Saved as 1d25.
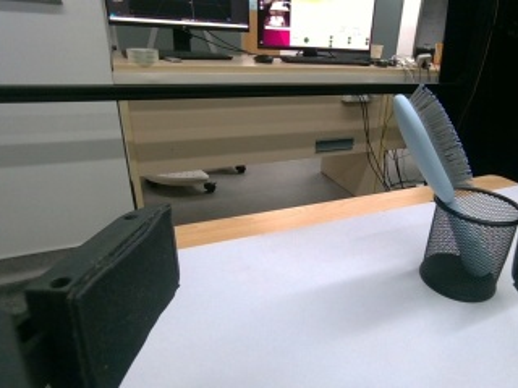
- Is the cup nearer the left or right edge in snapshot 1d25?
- Right.
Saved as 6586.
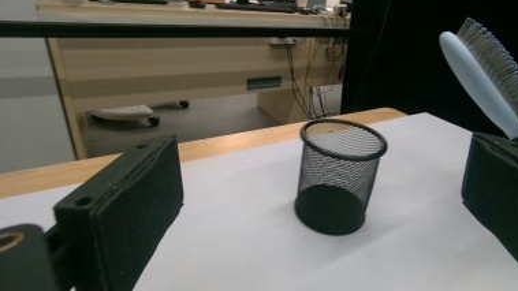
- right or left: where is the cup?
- Right.
